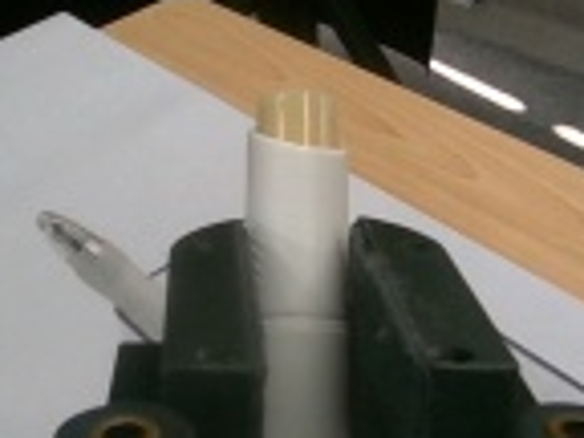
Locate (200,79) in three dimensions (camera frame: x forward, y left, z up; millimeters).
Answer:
(538, 56, 85)

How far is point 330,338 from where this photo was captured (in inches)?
3.86

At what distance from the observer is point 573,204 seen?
43.2 cm

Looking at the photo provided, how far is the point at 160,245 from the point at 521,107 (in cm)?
131.8

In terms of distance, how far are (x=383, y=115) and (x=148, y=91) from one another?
0.433ft

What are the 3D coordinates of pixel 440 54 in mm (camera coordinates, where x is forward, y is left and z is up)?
(1765, -285, 320)

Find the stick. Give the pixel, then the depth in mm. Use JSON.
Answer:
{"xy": [302, 168], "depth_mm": 95}

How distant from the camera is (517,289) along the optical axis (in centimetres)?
36.1

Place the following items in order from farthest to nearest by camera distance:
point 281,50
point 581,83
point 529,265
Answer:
point 581,83, point 281,50, point 529,265

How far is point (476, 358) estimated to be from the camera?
2.94 inches

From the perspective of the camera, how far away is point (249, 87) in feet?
1.74

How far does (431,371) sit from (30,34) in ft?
1.73

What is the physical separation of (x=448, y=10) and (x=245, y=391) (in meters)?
1.91

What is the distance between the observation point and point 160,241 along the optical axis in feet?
1.29

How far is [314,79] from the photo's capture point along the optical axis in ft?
1.75

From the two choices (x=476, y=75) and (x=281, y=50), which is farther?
(x=476, y=75)

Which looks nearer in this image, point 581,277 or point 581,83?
point 581,277

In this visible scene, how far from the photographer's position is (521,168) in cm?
45.6
